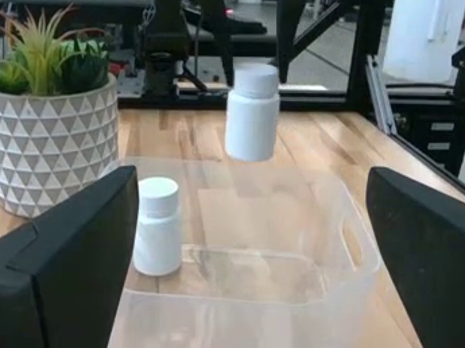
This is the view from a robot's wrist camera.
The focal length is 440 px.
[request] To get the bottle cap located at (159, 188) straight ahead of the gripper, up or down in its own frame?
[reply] down
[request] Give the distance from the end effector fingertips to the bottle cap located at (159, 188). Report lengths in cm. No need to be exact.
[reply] about 26 centimetres
